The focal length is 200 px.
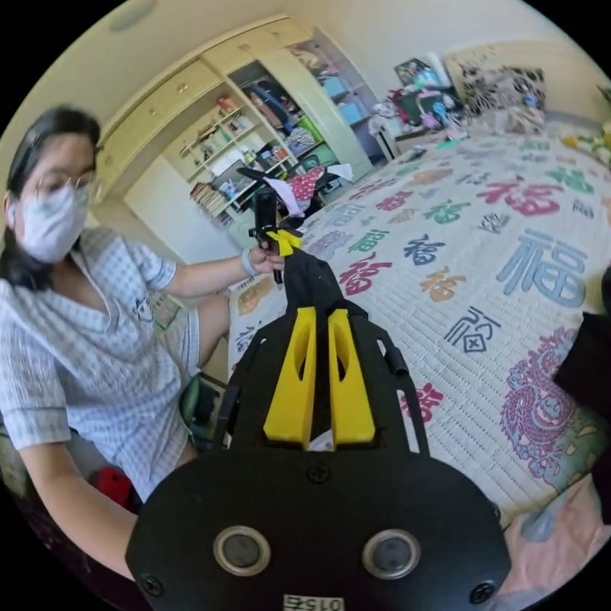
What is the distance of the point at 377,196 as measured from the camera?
749mm

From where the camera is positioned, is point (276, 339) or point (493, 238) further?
point (493, 238)

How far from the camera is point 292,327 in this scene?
0.338 ft

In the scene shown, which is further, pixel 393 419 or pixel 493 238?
pixel 493 238

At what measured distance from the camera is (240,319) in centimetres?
72.9

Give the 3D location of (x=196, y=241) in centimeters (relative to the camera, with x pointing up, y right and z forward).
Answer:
(102.0, -175.5, 296.8)

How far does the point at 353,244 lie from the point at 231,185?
2681 mm

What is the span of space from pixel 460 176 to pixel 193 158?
3.34m

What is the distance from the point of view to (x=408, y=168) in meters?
0.80

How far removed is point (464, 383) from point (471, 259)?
22.8cm

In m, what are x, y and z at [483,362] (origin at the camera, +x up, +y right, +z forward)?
(-0.069, 0.218, 0.187)

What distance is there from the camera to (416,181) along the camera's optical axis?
64.2 cm

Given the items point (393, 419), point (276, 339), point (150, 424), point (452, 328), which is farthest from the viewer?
point (150, 424)

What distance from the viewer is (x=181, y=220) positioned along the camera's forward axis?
9.031 feet

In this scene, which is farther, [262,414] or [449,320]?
[449,320]

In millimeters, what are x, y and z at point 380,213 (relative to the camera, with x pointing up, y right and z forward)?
(314, 247, 626)

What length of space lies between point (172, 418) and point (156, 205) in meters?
3.42

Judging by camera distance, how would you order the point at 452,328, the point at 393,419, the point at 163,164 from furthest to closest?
the point at 163,164 → the point at 452,328 → the point at 393,419

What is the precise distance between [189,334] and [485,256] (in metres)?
0.90

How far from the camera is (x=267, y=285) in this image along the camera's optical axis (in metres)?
0.78

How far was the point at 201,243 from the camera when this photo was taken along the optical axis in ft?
9.84

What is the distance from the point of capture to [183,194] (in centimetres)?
257.1

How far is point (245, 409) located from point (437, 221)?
53.3 cm
